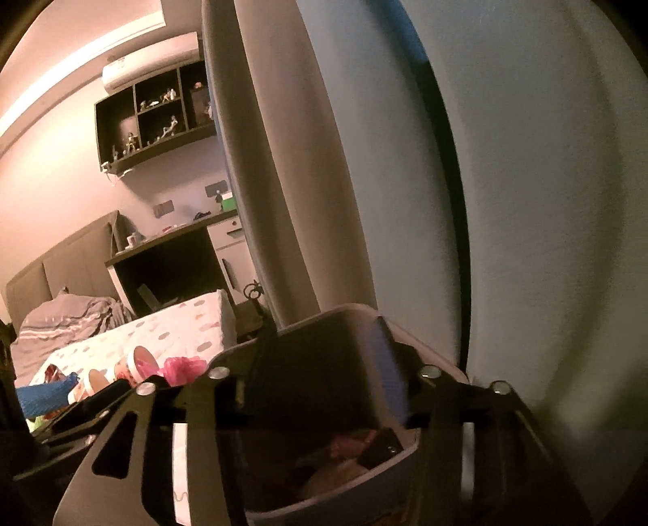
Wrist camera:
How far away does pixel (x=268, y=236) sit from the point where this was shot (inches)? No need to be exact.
Approx. 17 inches.
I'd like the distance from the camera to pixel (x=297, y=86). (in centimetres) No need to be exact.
Approx. 25 centimetres.
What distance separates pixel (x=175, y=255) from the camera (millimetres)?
Approx. 1454 millimetres.
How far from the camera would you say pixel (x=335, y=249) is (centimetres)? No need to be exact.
Approx. 33 centimetres.
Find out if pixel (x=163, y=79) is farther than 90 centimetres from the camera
Yes.
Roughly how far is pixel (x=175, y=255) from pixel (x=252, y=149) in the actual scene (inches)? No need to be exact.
Approx. 55 inches.
